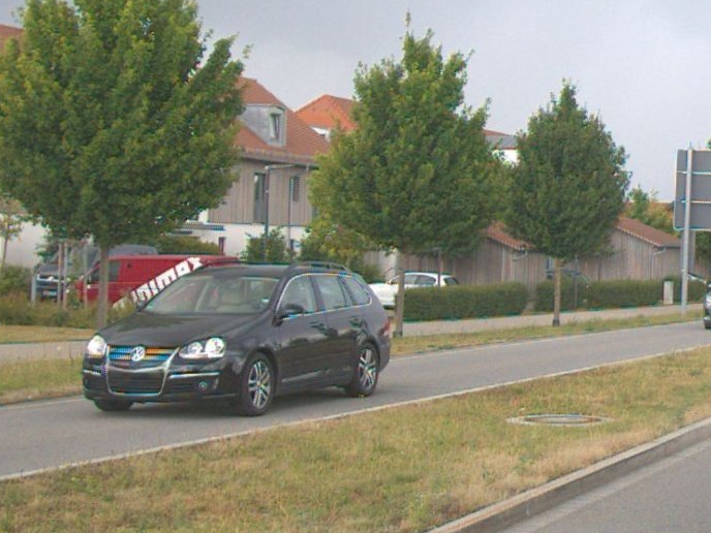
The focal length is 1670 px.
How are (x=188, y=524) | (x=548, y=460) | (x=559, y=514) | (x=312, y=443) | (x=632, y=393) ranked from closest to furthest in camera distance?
(x=188, y=524) < (x=559, y=514) < (x=548, y=460) < (x=312, y=443) < (x=632, y=393)

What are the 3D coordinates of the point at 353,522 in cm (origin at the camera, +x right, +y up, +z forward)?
(0, -133, 927)

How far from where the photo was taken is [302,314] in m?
17.3

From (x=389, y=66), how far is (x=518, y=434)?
26.1m

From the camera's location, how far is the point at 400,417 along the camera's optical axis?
1553cm

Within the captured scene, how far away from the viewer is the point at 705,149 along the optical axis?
59499 millimetres

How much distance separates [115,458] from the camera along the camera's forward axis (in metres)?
13.3

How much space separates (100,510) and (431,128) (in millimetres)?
29532

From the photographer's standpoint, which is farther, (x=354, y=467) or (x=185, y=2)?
(x=185, y=2)

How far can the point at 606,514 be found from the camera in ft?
32.8

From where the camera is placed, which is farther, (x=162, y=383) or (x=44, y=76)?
(x=44, y=76)

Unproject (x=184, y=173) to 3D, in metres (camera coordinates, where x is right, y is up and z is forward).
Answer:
(-2.68, 1.42, 27.35)

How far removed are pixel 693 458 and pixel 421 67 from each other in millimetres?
27233

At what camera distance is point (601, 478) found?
1131 cm

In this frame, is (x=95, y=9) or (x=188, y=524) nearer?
(x=188, y=524)

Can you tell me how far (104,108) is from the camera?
27.2m

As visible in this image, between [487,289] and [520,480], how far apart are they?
1948 inches

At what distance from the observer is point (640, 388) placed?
59.3 feet

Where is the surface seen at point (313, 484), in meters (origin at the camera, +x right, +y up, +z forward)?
(-0.26, -1.32, 10.75)

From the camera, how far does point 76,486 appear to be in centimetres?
1063

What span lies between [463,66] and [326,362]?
73.6 feet

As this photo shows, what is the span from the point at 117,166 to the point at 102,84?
138 cm

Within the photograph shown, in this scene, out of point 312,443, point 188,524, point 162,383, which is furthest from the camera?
point 162,383
